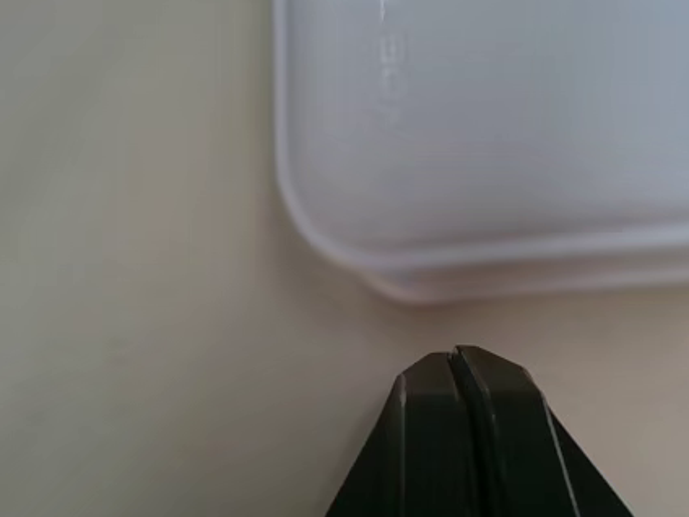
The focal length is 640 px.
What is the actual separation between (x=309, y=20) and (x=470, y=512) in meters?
0.088

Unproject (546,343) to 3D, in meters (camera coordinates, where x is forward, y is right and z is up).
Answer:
(0.092, 0.030, -0.013)

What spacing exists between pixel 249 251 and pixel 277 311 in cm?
1.2

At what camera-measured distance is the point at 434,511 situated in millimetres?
58

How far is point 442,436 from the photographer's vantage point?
65 millimetres

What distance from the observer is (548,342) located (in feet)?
0.303

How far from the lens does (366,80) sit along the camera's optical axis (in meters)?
0.109

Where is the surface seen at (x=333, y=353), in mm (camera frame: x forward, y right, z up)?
(99, -2, -15)

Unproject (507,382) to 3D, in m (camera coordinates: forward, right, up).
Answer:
(0.072, 0.019, -0.014)

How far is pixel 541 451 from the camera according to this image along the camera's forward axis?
6.3cm

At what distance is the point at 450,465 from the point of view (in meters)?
0.062

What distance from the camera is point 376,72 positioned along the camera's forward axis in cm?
10.9

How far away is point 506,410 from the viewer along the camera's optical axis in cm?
6.6

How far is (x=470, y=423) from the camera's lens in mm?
67
